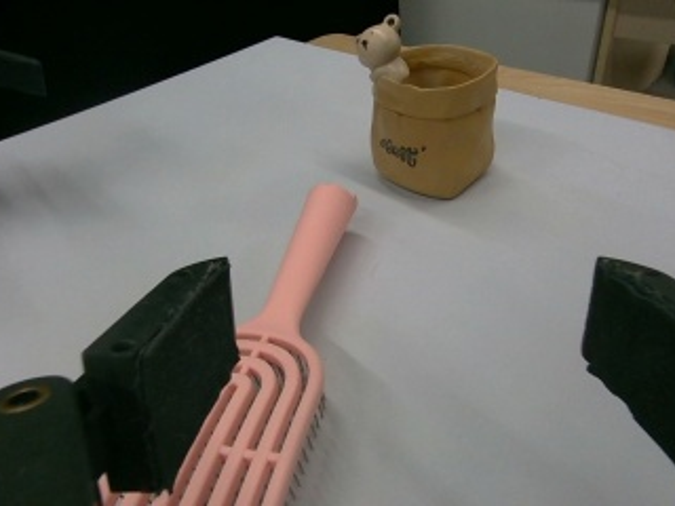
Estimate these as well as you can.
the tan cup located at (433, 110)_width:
7.4 cm
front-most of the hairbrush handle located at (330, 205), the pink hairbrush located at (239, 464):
the pink hairbrush
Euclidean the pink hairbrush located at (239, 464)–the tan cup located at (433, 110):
20.5 cm
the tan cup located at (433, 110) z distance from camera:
26.3 cm
